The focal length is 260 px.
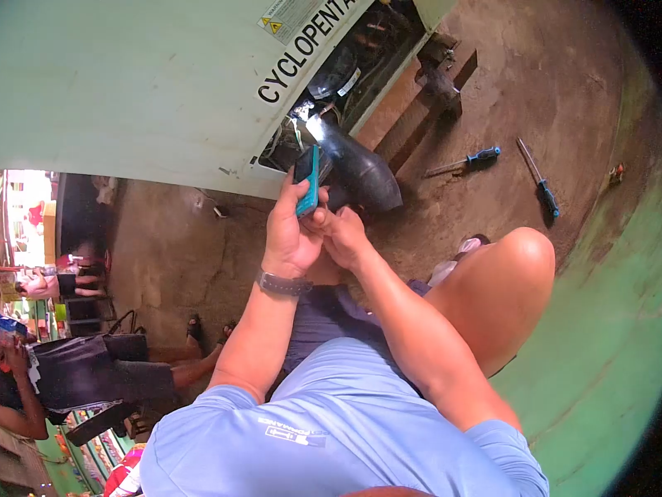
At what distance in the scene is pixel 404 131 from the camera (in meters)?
0.445

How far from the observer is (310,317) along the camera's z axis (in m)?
0.560

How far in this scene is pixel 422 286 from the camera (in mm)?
583

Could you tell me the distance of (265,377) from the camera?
1.181ft

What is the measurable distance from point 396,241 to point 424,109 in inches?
17.83

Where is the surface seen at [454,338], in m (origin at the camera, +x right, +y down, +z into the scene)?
(0.174, 0.123, 0.308)

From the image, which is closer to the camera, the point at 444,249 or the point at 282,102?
the point at 282,102

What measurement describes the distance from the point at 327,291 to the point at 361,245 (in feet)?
0.740

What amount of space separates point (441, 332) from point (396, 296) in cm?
8.6

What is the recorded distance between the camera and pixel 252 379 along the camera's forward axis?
13.68 inches

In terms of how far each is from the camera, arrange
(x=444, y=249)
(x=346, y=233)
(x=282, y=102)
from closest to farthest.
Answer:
(x=282, y=102), (x=346, y=233), (x=444, y=249)

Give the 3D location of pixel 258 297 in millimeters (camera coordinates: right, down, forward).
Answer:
(-100, 68, 338)

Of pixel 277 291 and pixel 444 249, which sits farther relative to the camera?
pixel 444 249

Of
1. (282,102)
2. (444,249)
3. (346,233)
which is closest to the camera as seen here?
(282,102)

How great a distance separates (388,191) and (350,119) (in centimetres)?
19.6

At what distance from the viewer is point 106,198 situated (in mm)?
2266

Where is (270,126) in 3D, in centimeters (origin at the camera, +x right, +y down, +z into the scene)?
(-8.3, -17.3, 32.5)

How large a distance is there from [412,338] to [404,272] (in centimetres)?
47.8

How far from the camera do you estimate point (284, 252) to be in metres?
0.325

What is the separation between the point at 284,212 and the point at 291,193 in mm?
28

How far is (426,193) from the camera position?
0.734 metres

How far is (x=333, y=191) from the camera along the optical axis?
447 millimetres
